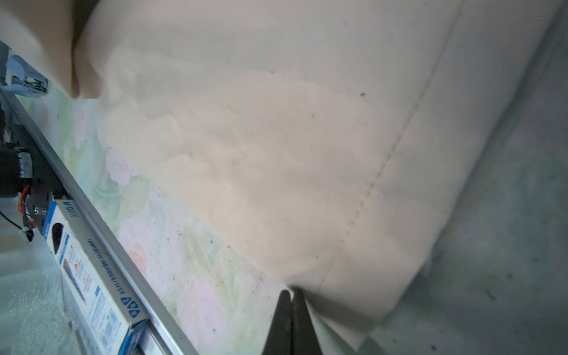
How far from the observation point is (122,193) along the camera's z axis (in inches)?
7.21

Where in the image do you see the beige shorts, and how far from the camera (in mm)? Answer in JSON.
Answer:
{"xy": [277, 123], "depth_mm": 92}

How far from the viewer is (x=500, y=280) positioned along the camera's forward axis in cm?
6.9

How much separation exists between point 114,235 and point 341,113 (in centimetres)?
23.3

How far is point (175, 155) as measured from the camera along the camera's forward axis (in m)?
0.140

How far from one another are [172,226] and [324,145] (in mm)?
130

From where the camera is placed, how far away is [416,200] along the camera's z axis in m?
0.076

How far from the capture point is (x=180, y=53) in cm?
12.6

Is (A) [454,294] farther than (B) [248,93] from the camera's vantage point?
No

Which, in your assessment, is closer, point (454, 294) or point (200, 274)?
point (454, 294)

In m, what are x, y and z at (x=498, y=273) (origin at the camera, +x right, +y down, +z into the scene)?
(0.074, 0.030, 0.070)

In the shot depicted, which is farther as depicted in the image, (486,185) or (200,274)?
(200,274)

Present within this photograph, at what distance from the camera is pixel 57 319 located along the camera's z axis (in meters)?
0.243

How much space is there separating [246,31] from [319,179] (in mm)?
77

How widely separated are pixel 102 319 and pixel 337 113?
0.796 ft

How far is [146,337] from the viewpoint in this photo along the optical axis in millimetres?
165

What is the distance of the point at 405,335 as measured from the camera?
82mm

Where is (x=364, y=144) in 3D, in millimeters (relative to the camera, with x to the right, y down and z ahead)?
(29, -13, 77)
